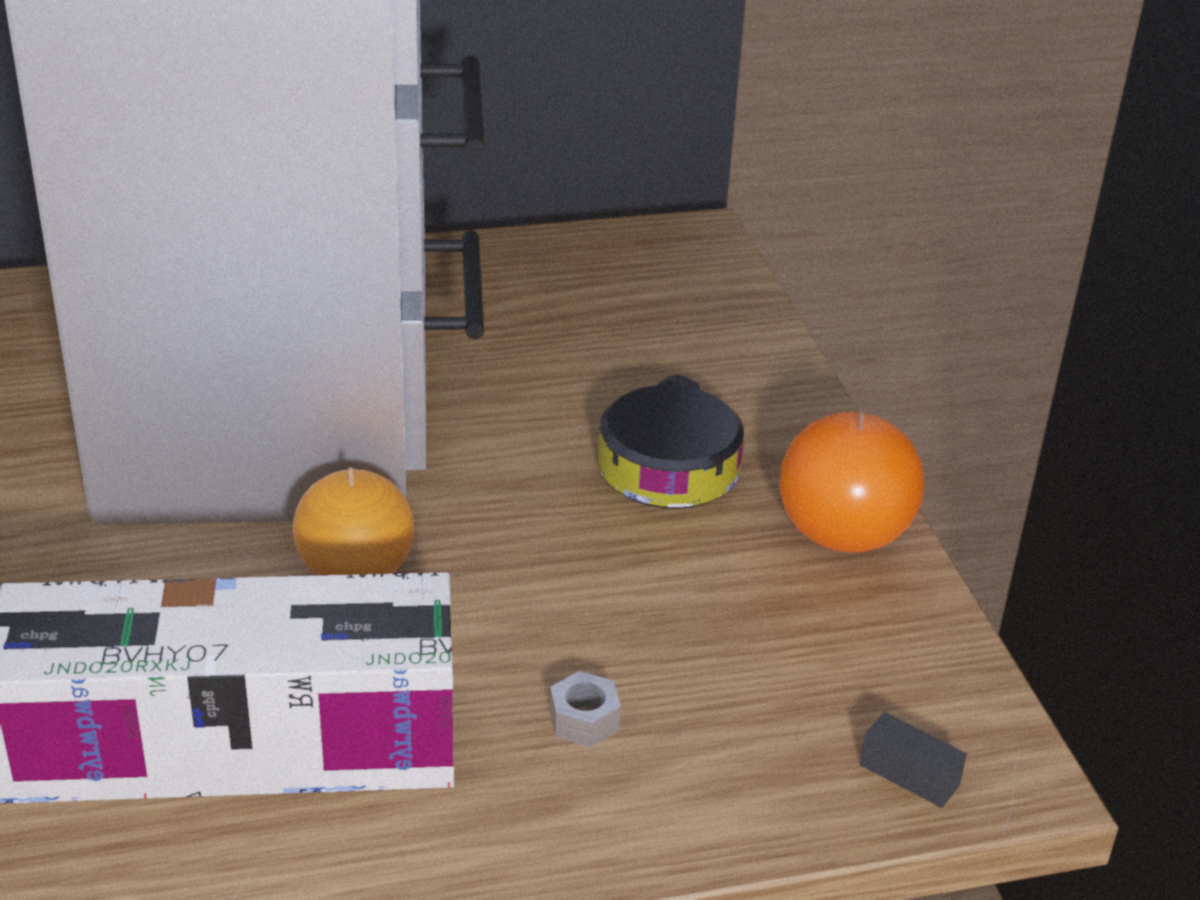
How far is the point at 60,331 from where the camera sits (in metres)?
0.94

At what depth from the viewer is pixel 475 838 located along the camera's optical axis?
2.727 ft

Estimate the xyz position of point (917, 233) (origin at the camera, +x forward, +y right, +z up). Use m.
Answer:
(2.846, 0.505, 0.344)

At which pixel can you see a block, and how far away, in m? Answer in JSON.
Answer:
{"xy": [913, 759], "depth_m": 0.854}

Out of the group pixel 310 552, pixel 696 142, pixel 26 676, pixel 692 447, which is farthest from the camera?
pixel 696 142

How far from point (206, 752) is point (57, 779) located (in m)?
0.07

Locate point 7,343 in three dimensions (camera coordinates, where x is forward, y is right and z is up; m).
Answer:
(1.150, -0.381, 0.068)

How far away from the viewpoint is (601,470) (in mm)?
1054

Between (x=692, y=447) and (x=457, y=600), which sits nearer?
(x=457, y=600)

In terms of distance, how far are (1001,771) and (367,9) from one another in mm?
478

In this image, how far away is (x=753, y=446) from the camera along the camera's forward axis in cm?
109.2

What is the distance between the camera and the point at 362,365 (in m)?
0.96

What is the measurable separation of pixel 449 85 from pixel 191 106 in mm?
431

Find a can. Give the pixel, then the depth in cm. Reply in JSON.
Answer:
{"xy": [670, 446], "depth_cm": 102.8}

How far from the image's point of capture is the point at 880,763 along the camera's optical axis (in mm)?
869

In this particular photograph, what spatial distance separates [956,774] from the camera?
0.86 metres

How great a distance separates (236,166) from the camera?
0.88 m

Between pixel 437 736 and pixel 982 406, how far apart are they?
174.2 centimetres

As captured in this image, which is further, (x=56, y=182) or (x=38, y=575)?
(x=38, y=575)
